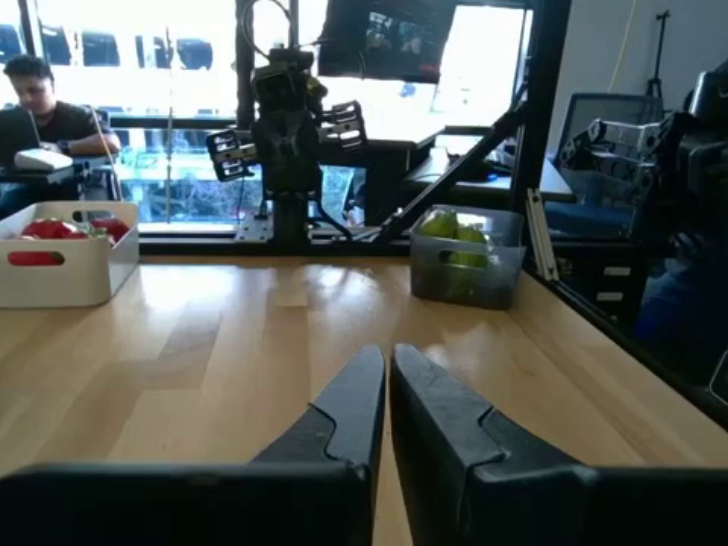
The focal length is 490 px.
Query: How far away from the viewer does point x=489, y=32 sit?
a. 1584 cm
b. 345 cm
c. 739 cm
d. 161 cm
Result: b
Query: distance from camera to point x=272, y=416?
a. 75 cm
b. 39 cm
Result: b
Query: Can you tell how far point x=537, y=346 is from the camera?
a. 89 cm
b. 53 cm
Result: b
Query: How far back from the lens is point x=84, y=325?
a. 51 cm
b. 102 cm
Result: a
Query: Quick one: point x=220, y=405 nearer the lens than point x=514, y=32?
a. No
b. Yes
Result: b
Query: Give me the direct distance from point x=272, y=416 to point x=220, y=405.
a. 3 cm
b. 5 cm
Result: b
Query: Report the depth value at point x=595, y=241.
a. 85 cm
b. 55 cm
c. 131 cm
Result: a
Query: How far is point x=489, y=32 from point x=84, y=325?
a. 360 cm
b. 783 cm
Result: a
